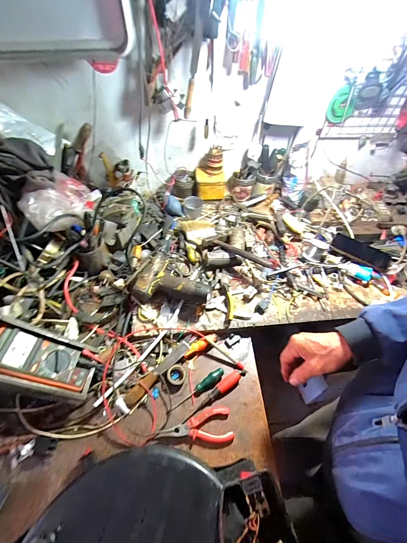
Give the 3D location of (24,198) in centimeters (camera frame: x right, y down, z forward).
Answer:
(-41.9, -17.2, 59.8)

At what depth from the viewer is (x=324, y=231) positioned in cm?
80.5

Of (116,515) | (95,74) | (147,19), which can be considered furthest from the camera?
(95,74)

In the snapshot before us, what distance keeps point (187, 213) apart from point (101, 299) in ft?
1.225

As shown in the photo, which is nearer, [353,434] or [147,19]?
[353,434]

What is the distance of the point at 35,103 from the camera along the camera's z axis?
714 millimetres

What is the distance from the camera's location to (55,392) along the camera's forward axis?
45.7cm

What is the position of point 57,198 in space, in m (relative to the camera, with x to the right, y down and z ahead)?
(-0.350, -0.176, 0.612)

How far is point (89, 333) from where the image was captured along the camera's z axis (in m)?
0.591

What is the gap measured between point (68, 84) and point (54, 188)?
0.293 metres

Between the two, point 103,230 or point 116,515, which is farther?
point 103,230

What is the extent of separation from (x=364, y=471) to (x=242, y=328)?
0.327 metres

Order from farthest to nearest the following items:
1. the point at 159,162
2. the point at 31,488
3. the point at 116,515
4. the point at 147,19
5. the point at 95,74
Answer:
the point at 159,162 > the point at 95,74 > the point at 147,19 > the point at 31,488 > the point at 116,515

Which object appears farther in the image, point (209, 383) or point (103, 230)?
point (103, 230)

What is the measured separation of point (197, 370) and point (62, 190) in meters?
0.537

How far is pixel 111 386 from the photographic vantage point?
50.7 centimetres

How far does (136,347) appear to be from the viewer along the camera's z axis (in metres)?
0.579

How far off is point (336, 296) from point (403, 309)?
300 mm

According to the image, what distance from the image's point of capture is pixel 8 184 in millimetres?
612

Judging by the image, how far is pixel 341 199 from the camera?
2.764 feet

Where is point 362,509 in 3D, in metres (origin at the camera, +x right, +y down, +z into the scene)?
(0.199, 0.298, 0.319)

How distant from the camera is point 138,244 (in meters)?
0.736

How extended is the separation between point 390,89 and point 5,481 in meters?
1.265
